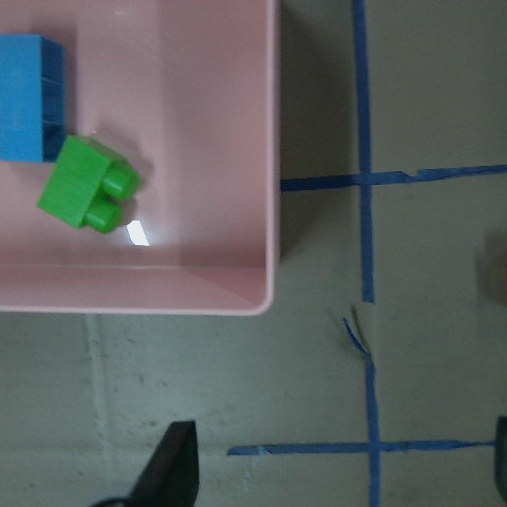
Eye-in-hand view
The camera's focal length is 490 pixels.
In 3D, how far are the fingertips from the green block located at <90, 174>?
30.7 cm
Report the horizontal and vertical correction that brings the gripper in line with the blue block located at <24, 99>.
22.7 cm to the left, 15.0 cm up
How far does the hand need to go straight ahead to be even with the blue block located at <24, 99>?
22.9 cm
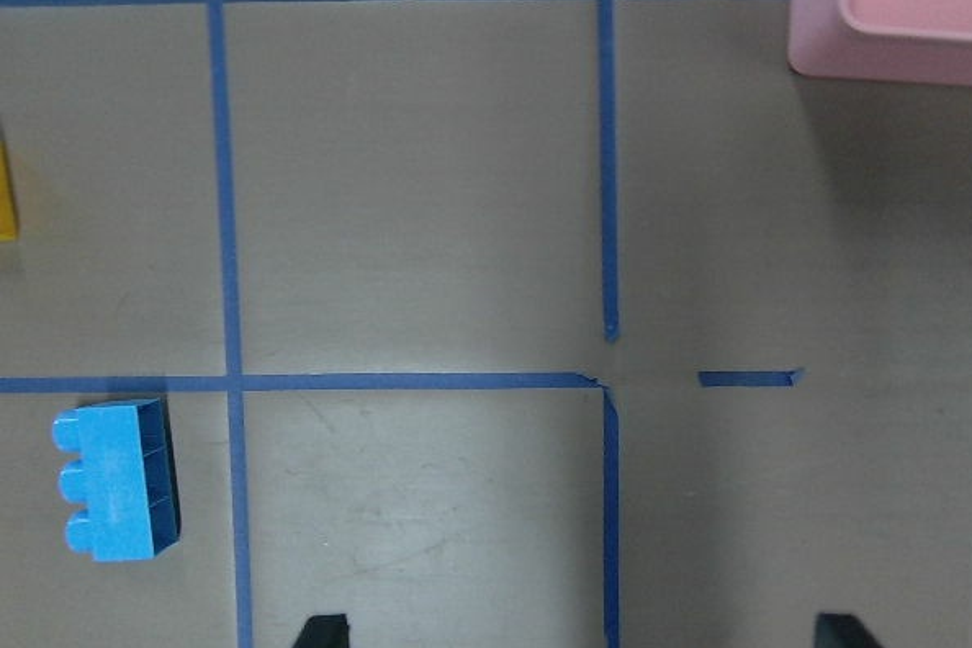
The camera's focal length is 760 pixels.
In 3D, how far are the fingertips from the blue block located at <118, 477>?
39.7 cm
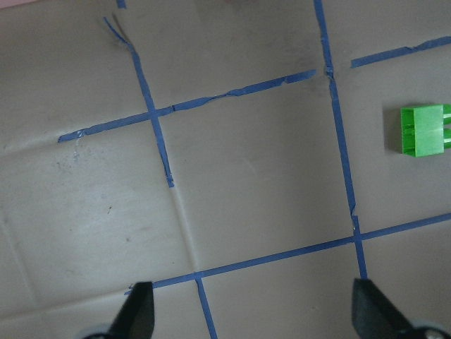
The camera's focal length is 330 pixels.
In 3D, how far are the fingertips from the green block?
36.0 cm
